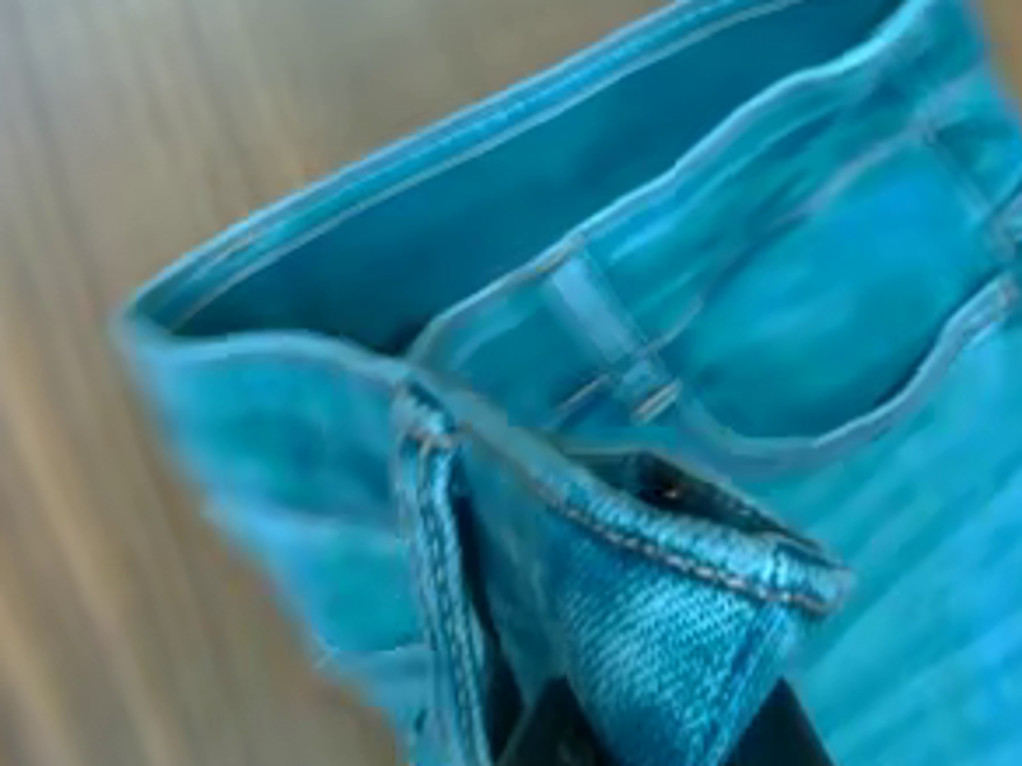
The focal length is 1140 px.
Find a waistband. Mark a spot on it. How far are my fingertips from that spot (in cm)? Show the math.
Where the fingertips would meet: at (667, 734), depth ≈ 9.5 cm
Waistband: at (267, 393), depth ≈ 25.6 cm
Ahead = object depth - fingertip depth = 25.6 - 9.5 = 16.1 cm
Right of the fingertips ≈ -9.2 cm
Down from the fingertips ≈ -2.0 cm
Straight-line distance = √(ahead² + right² + down²) = √(16.1² + (-9.2)² + (-2.0)²) = 18.7 cm
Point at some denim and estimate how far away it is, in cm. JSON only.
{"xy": [642, 393], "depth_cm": 29.1}
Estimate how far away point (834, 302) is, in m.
0.306
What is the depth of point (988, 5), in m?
0.301
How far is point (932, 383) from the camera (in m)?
0.320
